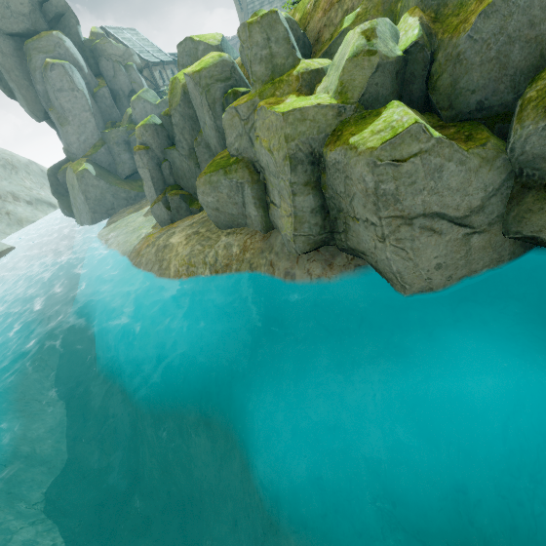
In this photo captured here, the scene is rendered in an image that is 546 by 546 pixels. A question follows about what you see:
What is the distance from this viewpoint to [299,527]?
26.7 feet

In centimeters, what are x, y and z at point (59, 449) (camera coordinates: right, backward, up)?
(-1137, -1570, -943)

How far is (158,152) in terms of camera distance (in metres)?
18.6

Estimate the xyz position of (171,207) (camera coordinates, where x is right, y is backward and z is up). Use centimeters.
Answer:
(-625, -1883, 398)

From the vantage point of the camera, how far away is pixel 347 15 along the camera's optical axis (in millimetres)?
11297

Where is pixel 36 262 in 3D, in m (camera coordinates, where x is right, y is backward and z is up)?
(-28.02, -35.50, 1.18)

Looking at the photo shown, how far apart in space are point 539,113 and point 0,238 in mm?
63068

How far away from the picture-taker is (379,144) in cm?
698

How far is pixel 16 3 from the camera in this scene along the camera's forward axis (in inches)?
1138

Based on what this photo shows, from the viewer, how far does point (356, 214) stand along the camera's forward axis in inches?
333

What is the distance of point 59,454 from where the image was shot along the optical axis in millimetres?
15516

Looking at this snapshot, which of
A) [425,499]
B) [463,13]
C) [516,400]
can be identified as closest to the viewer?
[516,400]

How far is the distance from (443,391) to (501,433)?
1.38 metres

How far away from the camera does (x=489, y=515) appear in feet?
22.9

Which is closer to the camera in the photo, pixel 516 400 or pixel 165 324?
pixel 516 400

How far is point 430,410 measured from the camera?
7.30 metres

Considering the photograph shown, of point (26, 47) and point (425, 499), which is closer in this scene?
point (425, 499)

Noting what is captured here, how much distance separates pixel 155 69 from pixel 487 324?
176 feet

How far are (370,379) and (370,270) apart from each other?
3.47m

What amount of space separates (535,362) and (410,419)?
2940 mm

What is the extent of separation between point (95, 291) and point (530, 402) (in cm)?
2221

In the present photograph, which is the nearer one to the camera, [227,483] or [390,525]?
[390,525]

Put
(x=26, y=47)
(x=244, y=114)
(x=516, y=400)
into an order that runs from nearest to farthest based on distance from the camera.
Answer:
(x=516, y=400), (x=244, y=114), (x=26, y=47)
